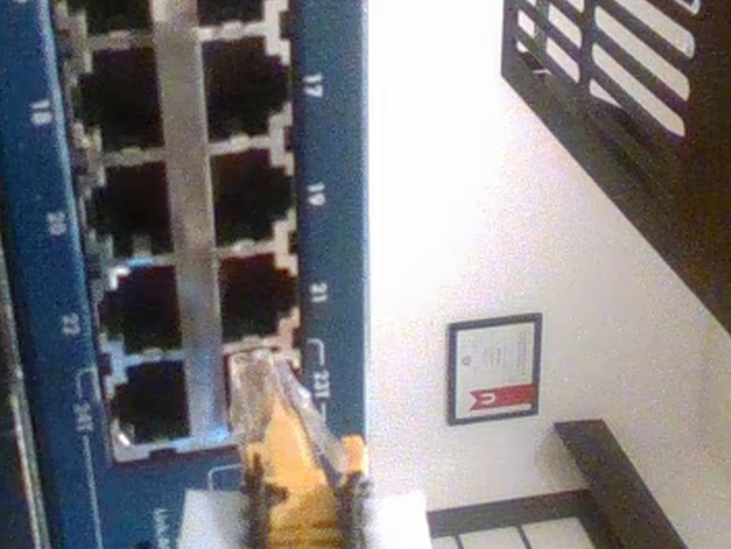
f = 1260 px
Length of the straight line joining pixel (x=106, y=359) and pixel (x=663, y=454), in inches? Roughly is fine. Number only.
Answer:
188
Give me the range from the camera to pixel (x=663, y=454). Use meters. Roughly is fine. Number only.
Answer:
4.76
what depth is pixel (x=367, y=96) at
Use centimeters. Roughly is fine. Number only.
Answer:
15
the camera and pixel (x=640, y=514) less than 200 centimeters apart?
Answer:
No
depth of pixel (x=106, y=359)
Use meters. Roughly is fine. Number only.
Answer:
0.16
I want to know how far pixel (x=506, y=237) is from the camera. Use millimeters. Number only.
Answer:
4160
